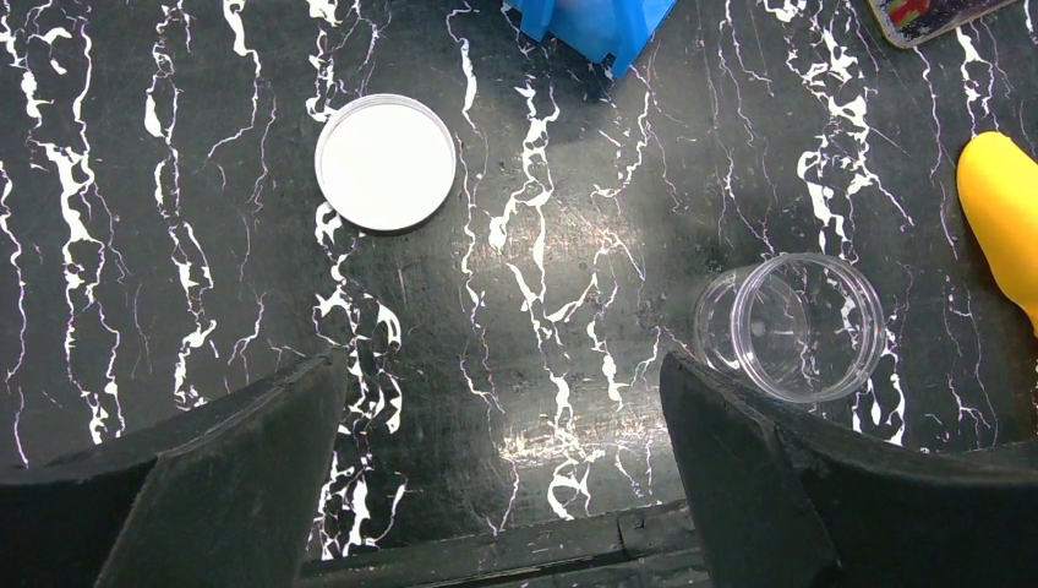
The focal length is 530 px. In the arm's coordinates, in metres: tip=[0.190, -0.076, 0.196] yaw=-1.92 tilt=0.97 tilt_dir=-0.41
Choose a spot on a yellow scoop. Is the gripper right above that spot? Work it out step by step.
Yellow scoop: pixel (996, 165)
Where the gripper would land: (480, 353)
Gap right in the image ≈ 0.345 m
Gap up in the image ≈ 0.127 m
Image right, in the arm's axes = (cos(yaw), sin(yaw)) = (cos(-1.92), sin(-1.92)) = (-0.342, -0.940)
Image up, in the arm's axes = (-sin(yaw), cos(yaw)) = (0.940, -0.342)
Move = gap right · image right + gap up · image up = 0.345 · (-0.342, -0.940) + 0.127 · (0.940, -0.342) = (0.001, -0.368) m
Goal = tip + move = (0.190, -0.076) + (0.001, -0.368) = (0.191, -0.444) m
Length of the move = √(0.001² + (-0.368)²) = 0.368 m
Lined up (within 0.02 m)? 0.368 ≥ 0.02, so no
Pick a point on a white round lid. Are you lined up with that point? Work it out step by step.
White round lid: pixel (387, 158)
Where the gripper would land: (480, 353)
Gap right in the image ≈ -0.060 m
Gap up in the image ≈ 0.121 m
Image right, in the arm's axes = (cos(yaw), sin(yaw)) = (cos(-1.92), sin(-1.92)) = (-0.342, -0.940)
Image up, in the arm's axes = (-sin(yaw), cos(yaw)) = (0.940, -0.342)
Move = gap right · image right + gap up · image up = -0.060 · (-0.342, -0.940) + 0.121 · (0.940, -0.342) = (0.134, 0.015) m
Goal = tip + move = (0.190, -0.076) + (0.134, 0.015) = (0.324, -0.061) m
Length of the move = √(0.134² + 0.015²) = 0.135 m
Lined up (within 0.02 m)? 0.135 ≥ 0.02, so no
